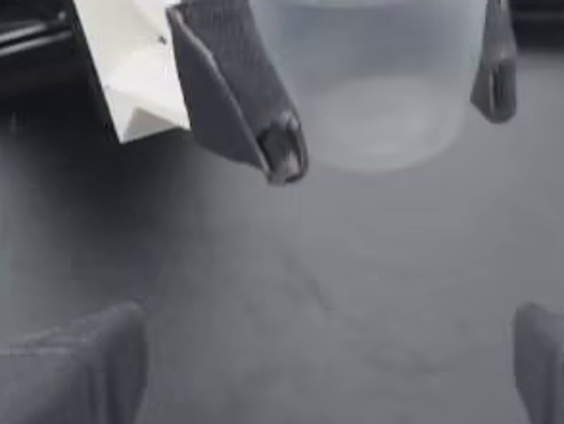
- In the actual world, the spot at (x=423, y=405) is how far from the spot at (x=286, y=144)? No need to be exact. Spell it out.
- Twenty centimetres
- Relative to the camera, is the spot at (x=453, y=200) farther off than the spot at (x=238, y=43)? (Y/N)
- Y
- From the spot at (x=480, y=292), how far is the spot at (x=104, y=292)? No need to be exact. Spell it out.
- Thirteen centimetres
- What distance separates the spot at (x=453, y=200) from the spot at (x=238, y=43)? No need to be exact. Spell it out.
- Twenty-seven centimetres
